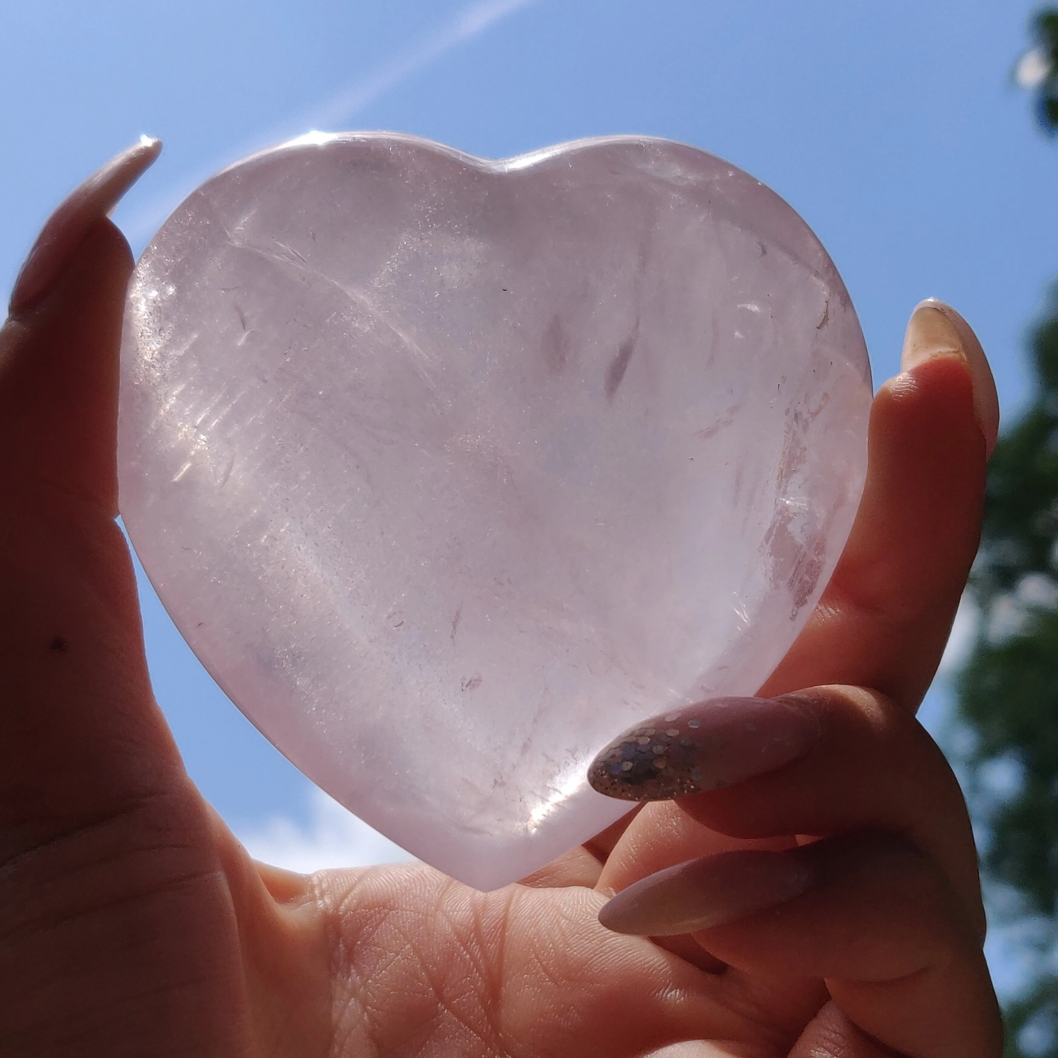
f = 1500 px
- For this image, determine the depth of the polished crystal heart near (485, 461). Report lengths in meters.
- Around 0.168m
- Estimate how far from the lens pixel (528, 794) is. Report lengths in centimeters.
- Around 17.0cm
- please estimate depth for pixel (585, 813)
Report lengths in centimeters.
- Around 17.1cm
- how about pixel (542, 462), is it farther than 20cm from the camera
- No
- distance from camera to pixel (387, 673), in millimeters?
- Around 169mm
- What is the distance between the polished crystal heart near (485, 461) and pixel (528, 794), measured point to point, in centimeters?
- Around 3.8cm
